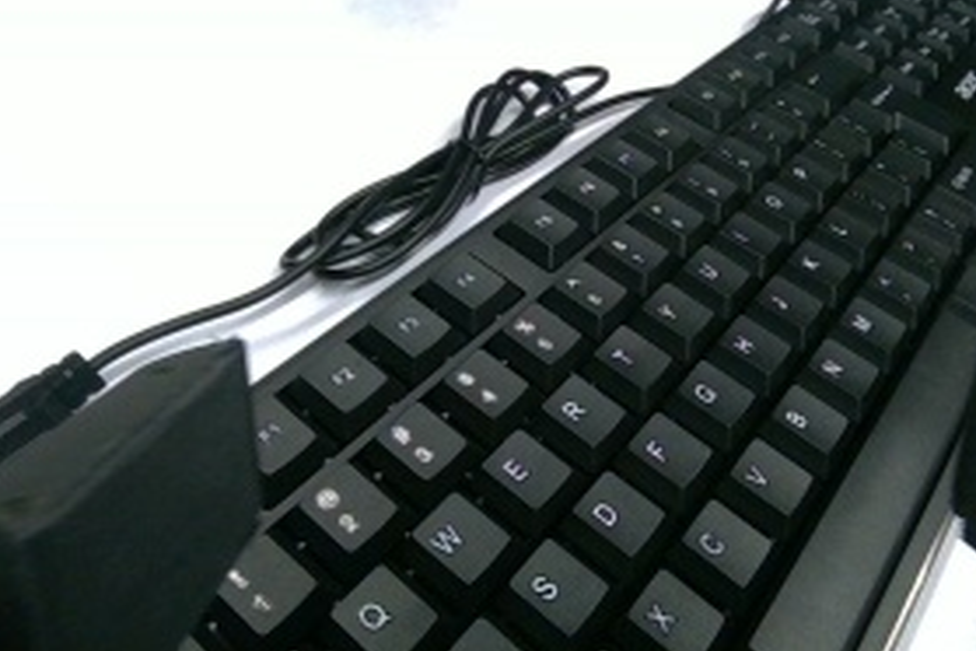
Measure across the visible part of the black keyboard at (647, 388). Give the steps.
True size ≈ 13.1 cm
Edge pixels: (405, 277), (942, 524)
Apparent size = √((942 - 405)² + (524 - 277)²) = 591 px
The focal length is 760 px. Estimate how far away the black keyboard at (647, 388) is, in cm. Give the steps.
Distance from the camera = focal length × true size / apparent size = 760 × 13.1 / 591 = 16.8 cm
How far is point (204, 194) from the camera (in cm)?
21.8
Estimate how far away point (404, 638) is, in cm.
12.5
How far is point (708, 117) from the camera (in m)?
0.24
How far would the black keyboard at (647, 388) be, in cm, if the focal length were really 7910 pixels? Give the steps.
Distance from the camera = focal length × true size / apparent size = 7910 × 13.1 / 591 = 175.3 cm
